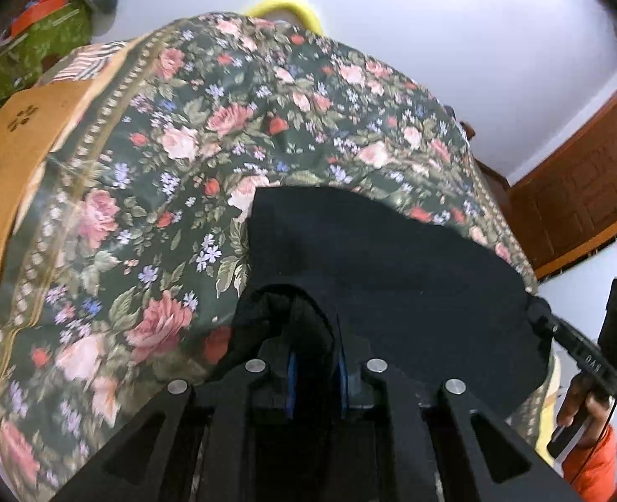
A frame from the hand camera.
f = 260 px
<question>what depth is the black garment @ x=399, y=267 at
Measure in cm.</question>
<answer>16.1 cm</answer>
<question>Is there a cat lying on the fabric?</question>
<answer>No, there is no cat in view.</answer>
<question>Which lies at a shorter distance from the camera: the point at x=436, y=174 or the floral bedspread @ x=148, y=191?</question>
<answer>The floral bedspread @ x=148, y=191</answer>
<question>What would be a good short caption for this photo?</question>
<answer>Grippers handling dark cloth on a floral cover.</answer>
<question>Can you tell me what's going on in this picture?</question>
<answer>A piece of black fabric lies on a flower-patterned cover, with a dark gripper in the foreground and another one held by a hand at the right.</answer>
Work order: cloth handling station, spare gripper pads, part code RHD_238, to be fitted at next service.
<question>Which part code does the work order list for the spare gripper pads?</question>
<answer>The part code listed is RHD_238.</answer>
